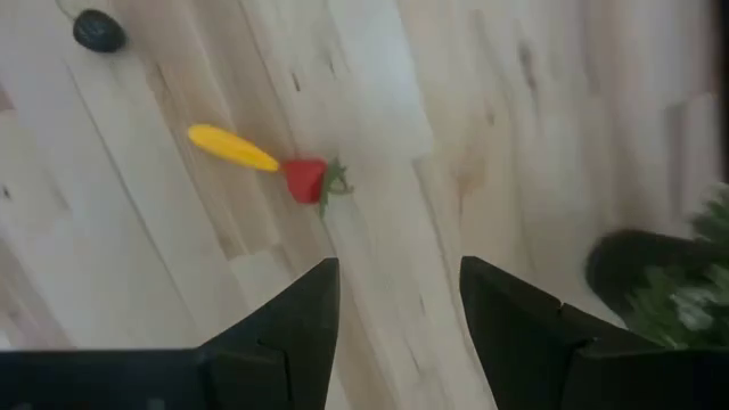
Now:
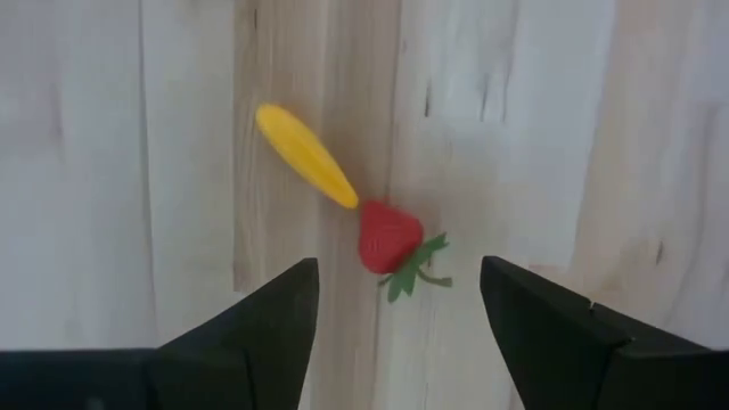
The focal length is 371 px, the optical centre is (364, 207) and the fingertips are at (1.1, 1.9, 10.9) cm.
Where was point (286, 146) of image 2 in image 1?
[216, 147]
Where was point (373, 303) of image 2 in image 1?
[319, 225]
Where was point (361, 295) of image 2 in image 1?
[309, 223]
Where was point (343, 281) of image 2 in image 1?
[293, 220]
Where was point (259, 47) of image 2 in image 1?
[172, 93]
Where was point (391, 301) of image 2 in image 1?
[322, 216]
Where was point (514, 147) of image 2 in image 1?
[364, 87]
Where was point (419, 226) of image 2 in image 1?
[321, 161]
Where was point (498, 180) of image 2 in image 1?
[363, 112]
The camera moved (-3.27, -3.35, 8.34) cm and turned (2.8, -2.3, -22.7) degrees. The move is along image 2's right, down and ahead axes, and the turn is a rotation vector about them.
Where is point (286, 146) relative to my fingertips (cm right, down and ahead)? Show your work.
Same point in image 1: (216, 147)
Lens distortion: small
Without the rotation = (216, 147) rotated by (-2.8, 2.3, 22.7) degrees = (264, 117)
Disparity in y = 117 - 146 = -29 px
Pixels from centre = 117 - 207 = -90 px
Depth = (focal length * move down - pixels from centre * move ahead) / disparity = (371 * (-3.35) - (-90) * 8.34) / (-29) = (-1242.85 - (-750.6)) / (-29) = -492.25 / (-29) = 17.0 cm
Right of the camera = (x - centre x) * depth / focal length = (286 - 364) * 17.0 / 371 = -3.6 cm
Down from the camera = (y - centre y) * depth / focal length = (146 - 207) * 17.0 / 371 = -2.8 cm
From the fingertips = (right, down, depth) - fingertips = (-3.6, -2.8, 17.0) - (1.1, 1.9, 10.9) = (-4.7, -4.7, 6.1) cm
If I closed now, would that point be between the fingertips? no
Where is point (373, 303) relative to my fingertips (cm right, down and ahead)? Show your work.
Same point in image 1: (319, 225)
Lens distortion: small
Without the rotation = (319, 225) rotated by (-2.8, 2.3, 22.7) degrees = (327, 227)
Disparity in y = 227 - 303 = -76 px
Pixels from centre = 227 - 207 = 20 px
Depth = (focal length * move down - pixels from centre * move ahead) / disparity = (371 * (-3.35) - 20 * 8.34) / (-76) = (-1242.85 - 166.8) / (-76) = -1409.65 / (-76) = 18.5 cm
Right of the camera = (x - centre x) * depth / focal length = (373 - 364) * 18.5 / 371 = 0.4 cm
Down from the camera = (y - centre y) * depth / focal length = (303 - 207) * 18.5 / 371 = 4.8 cm
From the fingertips = (right, down, depth) - fingertips = (0.4, 4.8, 18.5) - (1.1, 1.9, 10.9) = (-0.7, 2.9, 7.6) cm
If I closed now, would that point be between the fingertips? no
